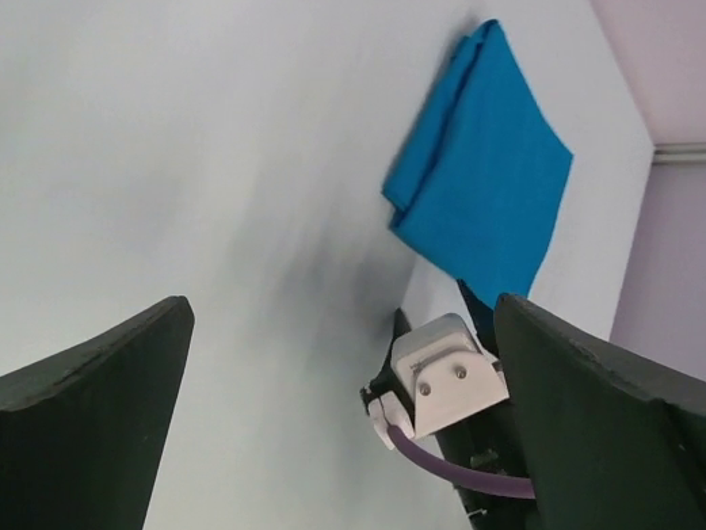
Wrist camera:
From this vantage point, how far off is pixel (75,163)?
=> 25.2 cm
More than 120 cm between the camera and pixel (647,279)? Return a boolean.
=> False
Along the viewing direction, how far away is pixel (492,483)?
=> 26.9 cm
